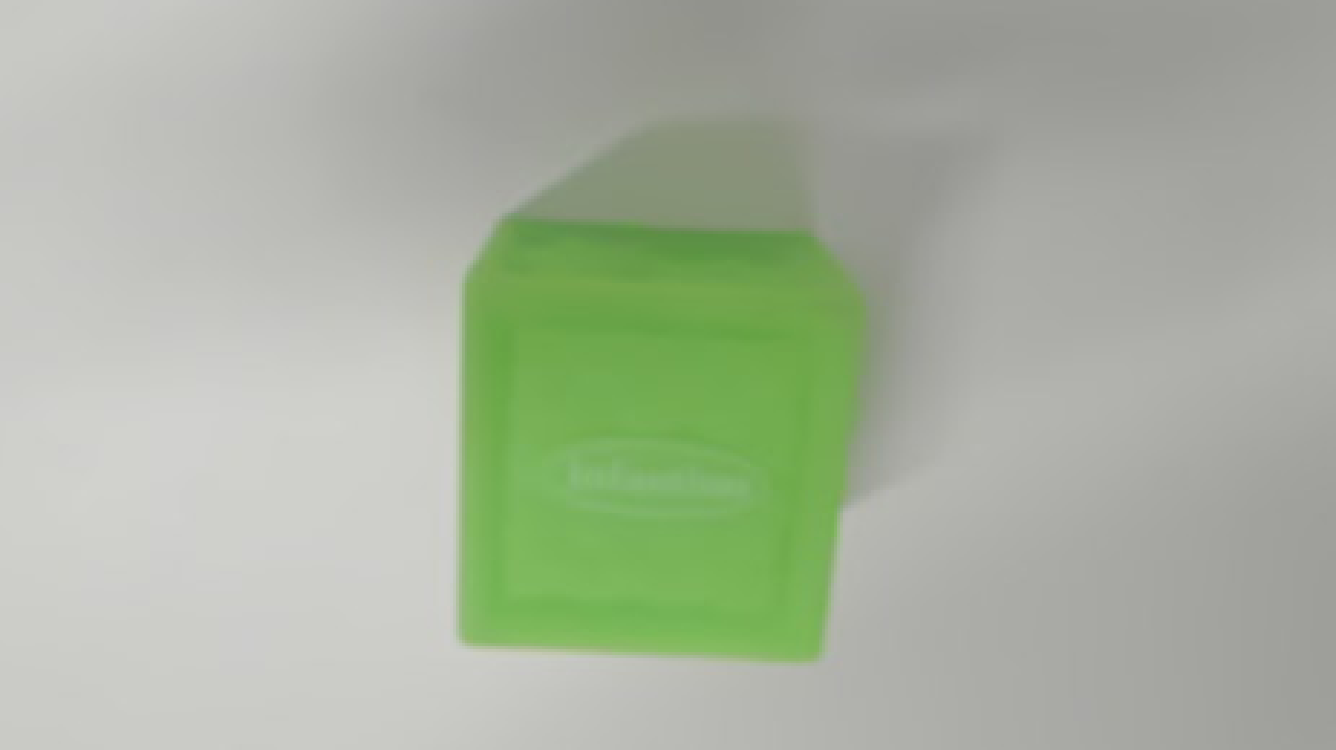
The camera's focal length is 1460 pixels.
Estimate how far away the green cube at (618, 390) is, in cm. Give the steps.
Actual size ~ 5.1 cm
Endpoints: (467, 388), (856, 395)
Size in pixels = sqrt((856 - 467)**2 + (395 - 388)**2) = 389 px
Depth = focal length * actual size / size in pixels = 1460 * 5.1 / 389 = 19.1 cm
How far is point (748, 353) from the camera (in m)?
0.190
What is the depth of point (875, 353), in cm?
24.9
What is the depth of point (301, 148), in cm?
24.0
